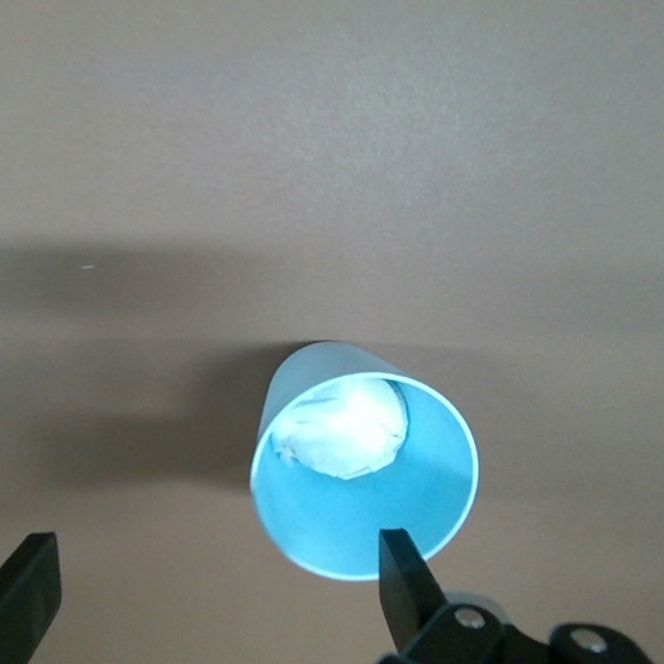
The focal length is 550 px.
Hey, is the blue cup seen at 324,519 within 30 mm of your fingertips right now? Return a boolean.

false

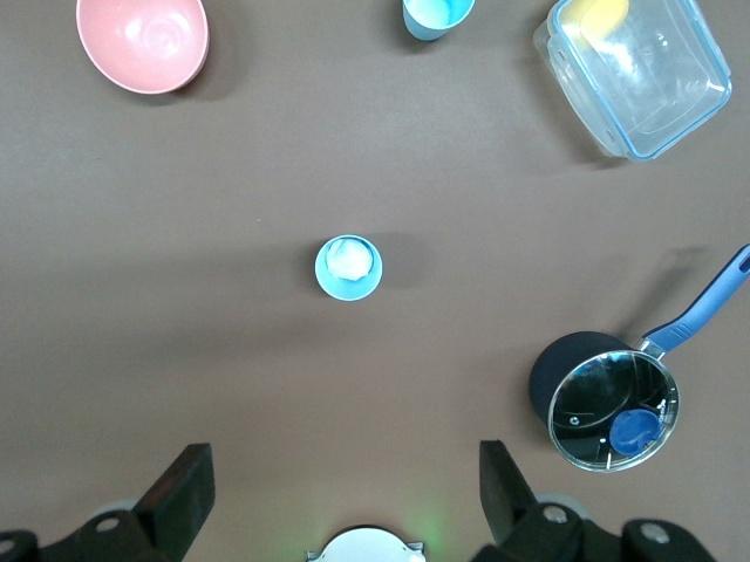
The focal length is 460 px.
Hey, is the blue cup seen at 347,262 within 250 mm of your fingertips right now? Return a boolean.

false

